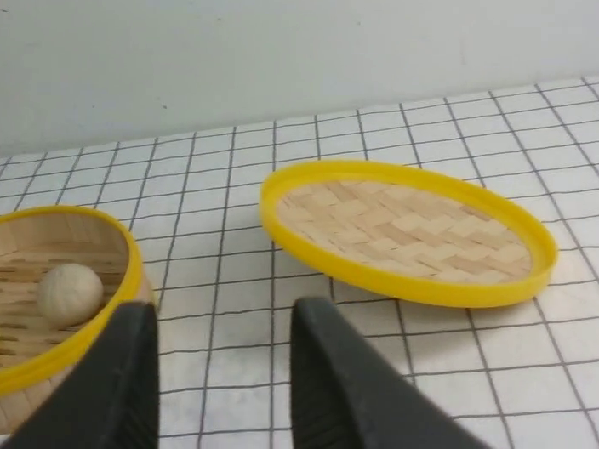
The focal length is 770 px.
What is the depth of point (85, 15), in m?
0.876
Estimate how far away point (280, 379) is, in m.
0.544
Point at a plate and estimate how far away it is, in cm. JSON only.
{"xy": [398, 229], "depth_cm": 63.7}
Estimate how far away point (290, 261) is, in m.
0.662
